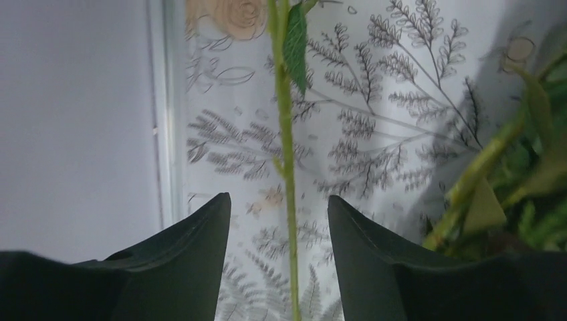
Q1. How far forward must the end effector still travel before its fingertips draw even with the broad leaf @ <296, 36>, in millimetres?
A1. approximately 46 mm

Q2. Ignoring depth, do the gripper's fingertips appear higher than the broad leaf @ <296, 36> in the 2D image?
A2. no

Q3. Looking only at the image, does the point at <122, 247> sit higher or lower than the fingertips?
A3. lower

